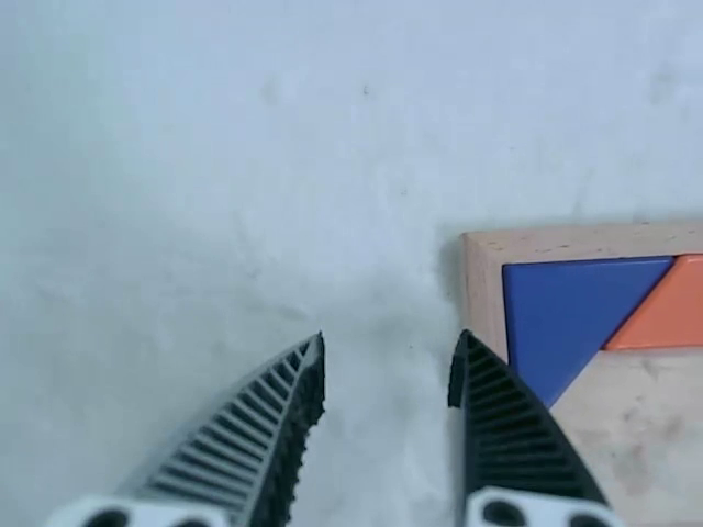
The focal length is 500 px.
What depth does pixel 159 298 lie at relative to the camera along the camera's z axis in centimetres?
13.7

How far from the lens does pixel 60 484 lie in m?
0.136

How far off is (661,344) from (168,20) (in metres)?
0.159

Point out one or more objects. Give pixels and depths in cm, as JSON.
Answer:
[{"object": "blue triangle", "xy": [564, 315], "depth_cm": 13.0}]

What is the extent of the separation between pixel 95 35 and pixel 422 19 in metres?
0.091

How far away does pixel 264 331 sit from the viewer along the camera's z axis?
0.137 m

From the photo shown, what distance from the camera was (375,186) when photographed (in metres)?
0.138

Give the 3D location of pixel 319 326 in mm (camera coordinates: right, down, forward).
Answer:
(-6, 19, 137)

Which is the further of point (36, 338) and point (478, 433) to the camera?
point (36, 338)

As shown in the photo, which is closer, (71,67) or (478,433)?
(478,433)

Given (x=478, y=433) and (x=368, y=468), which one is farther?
(x=368, y=468)

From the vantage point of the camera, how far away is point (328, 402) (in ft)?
0.448

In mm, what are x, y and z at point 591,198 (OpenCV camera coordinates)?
(69, -16, 139)

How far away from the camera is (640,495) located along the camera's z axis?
13.8 centimetres

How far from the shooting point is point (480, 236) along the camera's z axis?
0.135 metres

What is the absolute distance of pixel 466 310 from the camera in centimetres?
13.5

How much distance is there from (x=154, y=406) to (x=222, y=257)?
44 mm

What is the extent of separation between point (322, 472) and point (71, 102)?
122 mm
